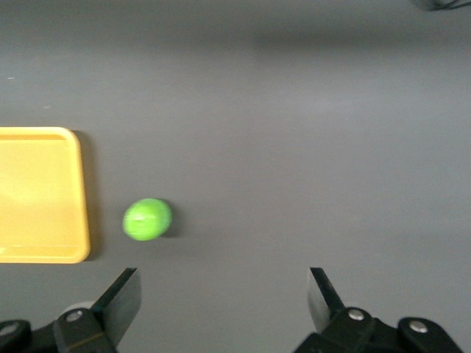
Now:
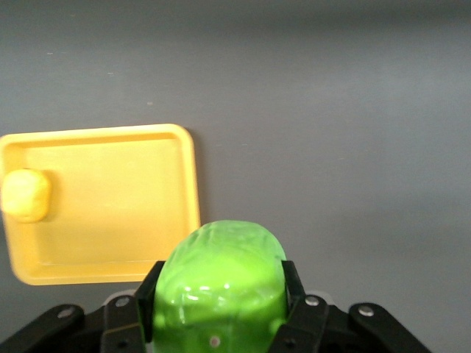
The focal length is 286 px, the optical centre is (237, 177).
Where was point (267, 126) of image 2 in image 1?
[148, 132]
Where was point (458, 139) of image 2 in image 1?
[317, 152]
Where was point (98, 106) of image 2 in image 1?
[1, 106]
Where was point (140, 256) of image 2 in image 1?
[40, 240]
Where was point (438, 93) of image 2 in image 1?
[299, 110]
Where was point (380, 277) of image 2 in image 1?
[250, 270]
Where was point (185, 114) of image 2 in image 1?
[76, 118]
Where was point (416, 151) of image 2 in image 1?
[280, 161]
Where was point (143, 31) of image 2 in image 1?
[39, 42]
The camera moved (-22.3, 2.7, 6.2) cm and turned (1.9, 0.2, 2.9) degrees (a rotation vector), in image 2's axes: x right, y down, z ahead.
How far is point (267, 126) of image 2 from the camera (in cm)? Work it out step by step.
Same point in image 1: (148, 132)
Lens distortion: small
Corrected for the turn = (148, 132) rotated by (-1.9, -0.2, -2.9) degrees = (145, 146)
Disparity in x = 145 - 267 = -122 px
Pixels from centre = 145 - 237 = -92 px
Depth = (focal length · move right - pixels from centre · move ahead) / disparity = (286 · (-22.3) - (-92) · 6.2) / (-122) = (-6377.8 - (-570.4)) / (-122) = -5807.4 / (-122) = 47.6 cm
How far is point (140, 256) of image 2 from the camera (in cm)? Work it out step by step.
Same point in image 1: (40, 240)
Lens distortion: small
Corrected for the turn = (40, 240) rotated by (-1.9, -0.2, -2.9) degrees = (41, 260)
Disparity in x = 41 - 140 = -99 px
Pixels from centre = 41 - 237 = -196 px
Depth = (focal length · move right - pixels from centre · move ahead) / disparity = (286 · (-22.3) - (-196) · 6.2) / (-99) = (-6377.8 - (-1215.2)) / (-99) = -5162.6 / (-99) = 52.1 cm
